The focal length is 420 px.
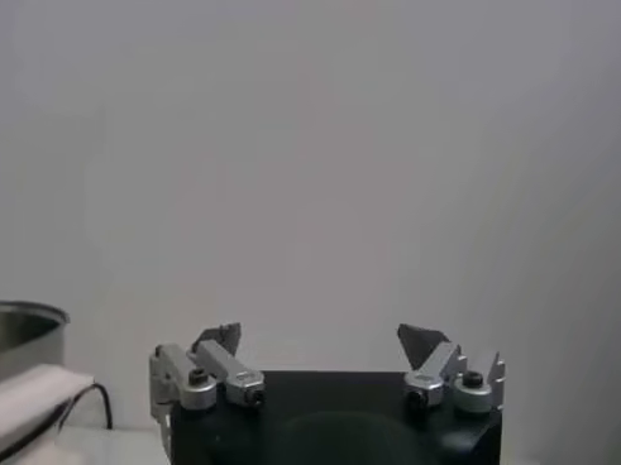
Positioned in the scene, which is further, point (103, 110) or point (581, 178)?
point (103, 110)

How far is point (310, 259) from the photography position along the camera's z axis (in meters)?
0.55

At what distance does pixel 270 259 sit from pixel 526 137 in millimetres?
357

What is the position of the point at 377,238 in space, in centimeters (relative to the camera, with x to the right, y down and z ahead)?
(8.6, 0.7, 54.0)

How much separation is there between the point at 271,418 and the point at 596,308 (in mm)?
515

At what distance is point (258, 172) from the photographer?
1.827ft

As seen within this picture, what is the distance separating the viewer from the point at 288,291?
22.02 inches

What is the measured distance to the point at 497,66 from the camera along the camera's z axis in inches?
20.05

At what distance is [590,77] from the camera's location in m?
0.50

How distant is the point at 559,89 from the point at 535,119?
4.4 centimetres

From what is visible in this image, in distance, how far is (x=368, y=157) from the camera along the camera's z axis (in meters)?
0.54

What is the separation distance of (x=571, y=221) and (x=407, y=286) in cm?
20.8

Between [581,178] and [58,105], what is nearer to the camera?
[581,178]

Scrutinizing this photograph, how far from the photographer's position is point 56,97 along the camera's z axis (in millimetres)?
574

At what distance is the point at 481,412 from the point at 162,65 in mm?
566

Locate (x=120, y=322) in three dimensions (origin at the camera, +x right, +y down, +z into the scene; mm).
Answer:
(-277, 131, 594)

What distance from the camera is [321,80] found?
0.54 meters

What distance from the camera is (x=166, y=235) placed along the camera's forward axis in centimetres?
58.0

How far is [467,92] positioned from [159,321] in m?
0.51

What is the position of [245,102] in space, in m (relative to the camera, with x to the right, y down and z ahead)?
(-0.087, -0.173, 0.553)
